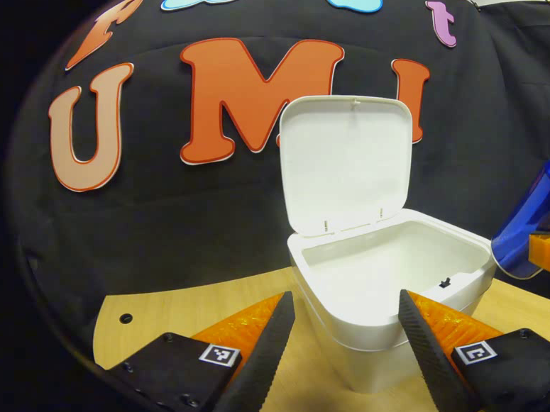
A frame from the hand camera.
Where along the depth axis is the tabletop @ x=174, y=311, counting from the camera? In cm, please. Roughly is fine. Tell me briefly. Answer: From where the picture was taken, the tabletop @ x=174, y=311 is about 53 cm away.
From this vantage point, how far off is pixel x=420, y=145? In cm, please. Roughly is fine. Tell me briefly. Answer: From the lens, pixel x=420, y=145 is about 53 cm away.
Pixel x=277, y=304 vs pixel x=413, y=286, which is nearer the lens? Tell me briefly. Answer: Between pixel x=413, y=286 and pixel x=277, y=304, the nearer to the camera turns out to be pixel x=277, y=304.
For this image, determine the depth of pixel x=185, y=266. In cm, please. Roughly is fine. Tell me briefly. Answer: The z-distance from the camera to pixel x=185, y=266 is 58 cm.
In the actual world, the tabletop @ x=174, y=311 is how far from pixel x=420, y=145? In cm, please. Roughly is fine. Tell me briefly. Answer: The vector from the tabletop @ x=174, y=311 to pixel x=420, y=145 has a length of 88 cm.
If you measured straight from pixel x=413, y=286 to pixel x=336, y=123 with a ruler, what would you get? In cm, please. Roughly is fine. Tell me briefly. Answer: distance from pixel x=413, y=286 to pixel x=336, y=123 is roughly 30 cm
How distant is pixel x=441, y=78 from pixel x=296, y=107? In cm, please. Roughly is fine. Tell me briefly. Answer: distance from pixel x=296, y=107 to pixel x=441, y=78 is roughly 63 cm
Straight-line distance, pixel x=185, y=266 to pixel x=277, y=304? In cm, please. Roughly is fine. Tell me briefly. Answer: Going straight from pixel x=185, y=266 to pixel x=277, y=304 covers 52 cm.
